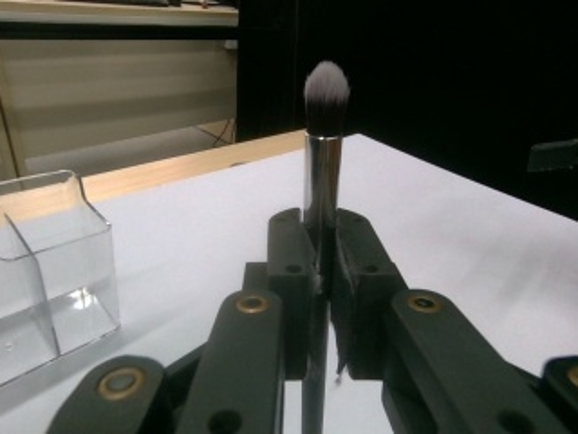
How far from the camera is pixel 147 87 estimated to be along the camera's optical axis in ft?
5.28

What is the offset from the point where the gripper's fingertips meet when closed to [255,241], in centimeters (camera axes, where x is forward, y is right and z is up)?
(27.8, -4.0, -1.7)

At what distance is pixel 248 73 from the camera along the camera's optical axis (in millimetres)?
1445

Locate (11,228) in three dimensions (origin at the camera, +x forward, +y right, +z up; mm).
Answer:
(237, -172, -7)

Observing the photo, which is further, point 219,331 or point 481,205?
point 481,205

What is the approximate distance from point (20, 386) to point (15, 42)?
1.36 m

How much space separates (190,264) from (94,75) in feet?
4.52

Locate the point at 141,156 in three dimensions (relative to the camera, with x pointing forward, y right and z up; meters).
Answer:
(1.953, -0.742, 0.305)

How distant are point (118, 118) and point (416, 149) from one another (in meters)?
1.16

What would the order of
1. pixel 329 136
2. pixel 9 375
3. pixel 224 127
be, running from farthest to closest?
1. pixel 224 127
2. pixel 9 375
3. pixel 329 136

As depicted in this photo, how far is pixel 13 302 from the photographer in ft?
0.68

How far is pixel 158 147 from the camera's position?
6.735 ft

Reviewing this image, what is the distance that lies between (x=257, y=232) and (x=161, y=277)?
0.11 metres

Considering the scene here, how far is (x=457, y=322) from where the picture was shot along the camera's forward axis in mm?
61

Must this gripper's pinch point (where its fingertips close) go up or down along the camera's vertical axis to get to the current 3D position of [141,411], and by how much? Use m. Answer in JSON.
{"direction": "down", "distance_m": 0.017}

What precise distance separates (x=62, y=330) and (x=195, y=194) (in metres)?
0.24

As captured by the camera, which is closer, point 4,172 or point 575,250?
point 575,250

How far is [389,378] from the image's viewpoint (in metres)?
0.07

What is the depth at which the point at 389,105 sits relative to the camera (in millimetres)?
1229

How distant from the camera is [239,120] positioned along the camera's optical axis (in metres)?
1.55

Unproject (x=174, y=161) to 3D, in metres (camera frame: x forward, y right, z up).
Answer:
(0.568, -0.168, 0.080)

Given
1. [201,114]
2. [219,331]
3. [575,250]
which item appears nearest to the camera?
[219,331]

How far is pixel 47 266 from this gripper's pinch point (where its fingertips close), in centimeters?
17.2

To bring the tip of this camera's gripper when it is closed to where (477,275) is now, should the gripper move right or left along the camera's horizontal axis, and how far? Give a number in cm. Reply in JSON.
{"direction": "right", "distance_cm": 18.2}

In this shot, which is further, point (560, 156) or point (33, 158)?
point (33, 158)

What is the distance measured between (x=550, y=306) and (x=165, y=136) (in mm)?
2085

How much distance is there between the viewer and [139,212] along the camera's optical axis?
1.329 ft
